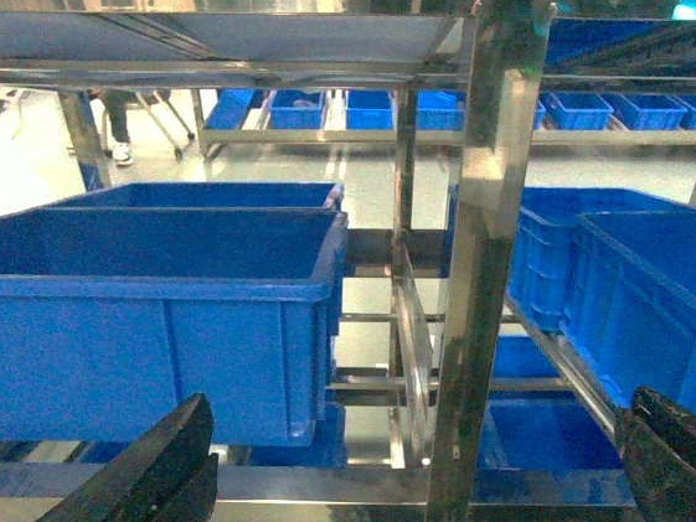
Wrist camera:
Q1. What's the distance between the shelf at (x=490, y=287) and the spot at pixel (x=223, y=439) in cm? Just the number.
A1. 31.1

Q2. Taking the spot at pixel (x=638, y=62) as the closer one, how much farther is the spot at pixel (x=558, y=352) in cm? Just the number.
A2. 16.6

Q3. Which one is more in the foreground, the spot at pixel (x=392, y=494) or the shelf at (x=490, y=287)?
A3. shelf at (x=490, y=287)

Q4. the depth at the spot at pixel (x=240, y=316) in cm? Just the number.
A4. 43.5

